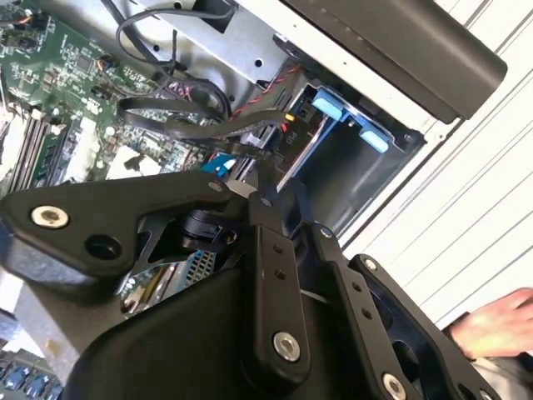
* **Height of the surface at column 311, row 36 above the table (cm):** 16.2
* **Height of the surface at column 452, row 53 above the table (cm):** 16.1
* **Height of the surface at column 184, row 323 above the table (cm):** 27.8
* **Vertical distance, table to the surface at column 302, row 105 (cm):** 14.4
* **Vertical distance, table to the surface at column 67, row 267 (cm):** 27.8
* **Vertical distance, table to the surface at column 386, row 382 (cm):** 28.2
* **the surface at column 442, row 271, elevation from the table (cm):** 0.0
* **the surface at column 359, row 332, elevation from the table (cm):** 27.0
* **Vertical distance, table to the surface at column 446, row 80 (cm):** 16.3
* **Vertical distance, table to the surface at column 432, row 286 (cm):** 0.0
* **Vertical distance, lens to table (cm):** 32.7
